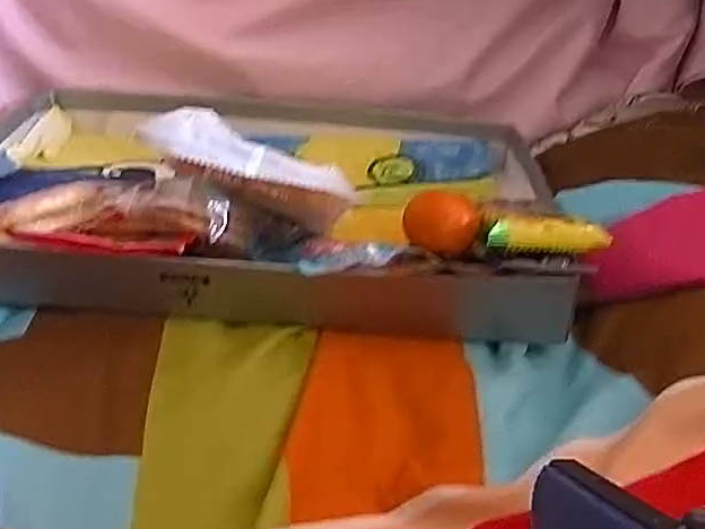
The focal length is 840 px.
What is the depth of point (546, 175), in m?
0.503
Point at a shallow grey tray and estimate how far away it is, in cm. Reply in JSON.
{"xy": [224, 288], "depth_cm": 38.0}
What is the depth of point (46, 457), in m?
0.324
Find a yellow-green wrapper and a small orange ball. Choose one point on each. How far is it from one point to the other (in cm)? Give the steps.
Yellow-green wrapper: at (551, 234), depth ≈ 35.6 cm
Small orange ball: at (441, 220), depth ≈ 37.1 cm
Difference in the image plane ≈ 4.8 cm
Depth difference = 37.1 - 35.6 = 1.5 cm
Total distance = sqrt(difference in the image plane^2 + depth difference^2) = sqrt(4.8^2 + 1.5^2) = 5.0 cm
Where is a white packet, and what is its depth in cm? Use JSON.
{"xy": [246, 158], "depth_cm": 36.6}
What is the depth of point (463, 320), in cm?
37.2
